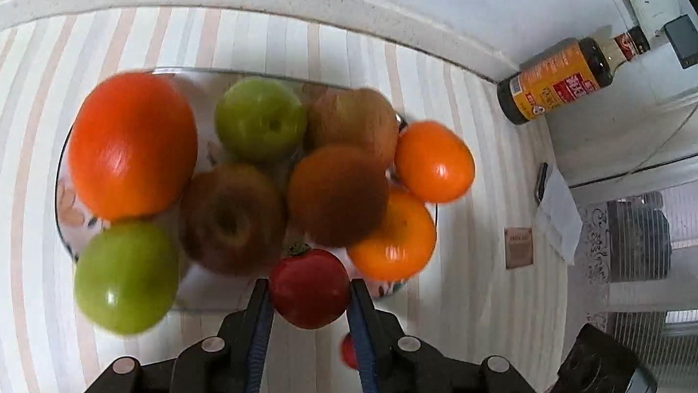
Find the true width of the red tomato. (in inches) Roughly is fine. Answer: 1 inch.
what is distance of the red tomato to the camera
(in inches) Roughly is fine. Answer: 4 inches.
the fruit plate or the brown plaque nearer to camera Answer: The fruit plate.
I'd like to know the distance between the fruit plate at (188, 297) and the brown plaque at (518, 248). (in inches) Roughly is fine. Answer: 14 inches.
